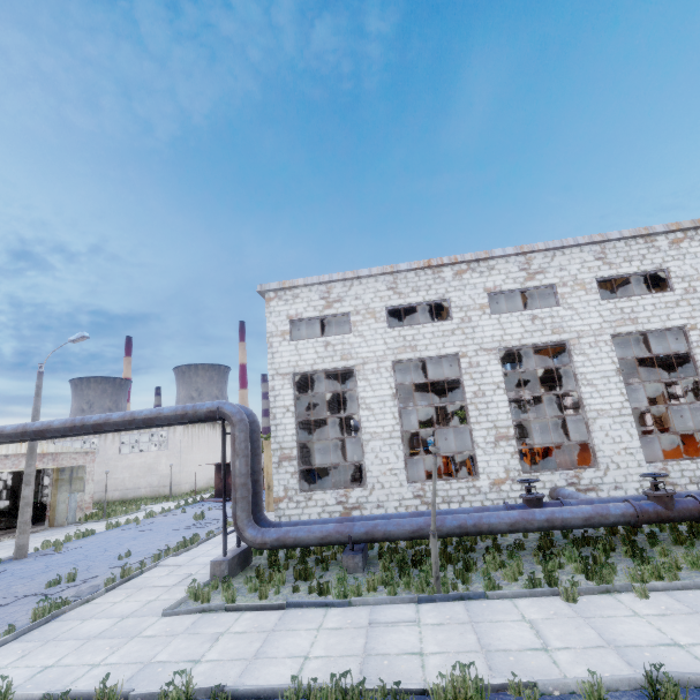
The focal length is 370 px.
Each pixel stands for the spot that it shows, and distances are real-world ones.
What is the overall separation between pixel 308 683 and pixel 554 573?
6.85 metres

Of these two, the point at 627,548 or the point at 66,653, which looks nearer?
the point at 66,653

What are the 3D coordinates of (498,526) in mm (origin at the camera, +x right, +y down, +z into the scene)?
(4104, 4874, 10115)

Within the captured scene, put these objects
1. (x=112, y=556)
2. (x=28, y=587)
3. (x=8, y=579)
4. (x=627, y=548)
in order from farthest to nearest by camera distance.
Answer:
(x=112, y=556)
(x=8, y=579)
(x=28, y=587)
(x=627, y=548)

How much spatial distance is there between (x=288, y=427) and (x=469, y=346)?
858 centimetres

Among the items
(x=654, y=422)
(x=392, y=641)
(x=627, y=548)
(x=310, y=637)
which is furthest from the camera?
(x=654, y=422)

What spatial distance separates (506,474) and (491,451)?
1.01 metres

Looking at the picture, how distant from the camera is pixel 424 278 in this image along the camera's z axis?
1687cm

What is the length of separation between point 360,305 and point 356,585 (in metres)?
11.1

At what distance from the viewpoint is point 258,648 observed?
681cm

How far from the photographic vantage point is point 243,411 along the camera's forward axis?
13.0 metres

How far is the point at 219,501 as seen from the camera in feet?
99.9

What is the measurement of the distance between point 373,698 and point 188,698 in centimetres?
279

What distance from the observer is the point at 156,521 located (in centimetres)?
2331

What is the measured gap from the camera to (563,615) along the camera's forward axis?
6971 mm

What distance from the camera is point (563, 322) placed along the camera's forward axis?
1557 centimetres

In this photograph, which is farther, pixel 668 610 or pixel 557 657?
pixel 668 610

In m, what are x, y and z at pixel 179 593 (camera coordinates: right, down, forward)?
(-4.73, 6.75, 10.12)

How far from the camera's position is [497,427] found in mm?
14925

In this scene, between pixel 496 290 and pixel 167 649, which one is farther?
pixel 496 290

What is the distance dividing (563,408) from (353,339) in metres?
25.3

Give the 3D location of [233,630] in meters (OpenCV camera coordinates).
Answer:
(-2.44, 5.88, 7.64)

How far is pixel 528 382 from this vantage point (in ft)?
104
